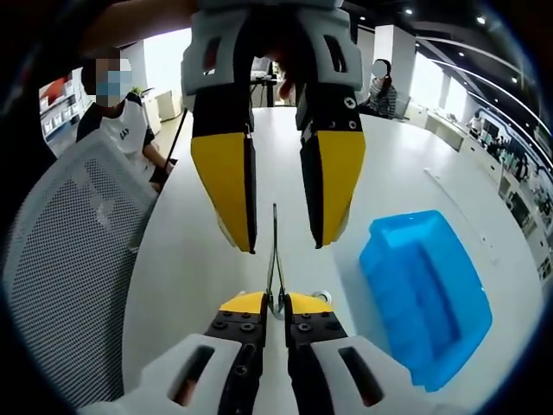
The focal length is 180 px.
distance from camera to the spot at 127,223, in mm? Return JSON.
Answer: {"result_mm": 187}
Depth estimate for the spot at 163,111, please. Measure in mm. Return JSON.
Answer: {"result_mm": 2919}
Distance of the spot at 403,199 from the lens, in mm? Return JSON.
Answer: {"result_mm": 256}
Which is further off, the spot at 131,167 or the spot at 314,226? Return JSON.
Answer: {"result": "spot at 131,167"}
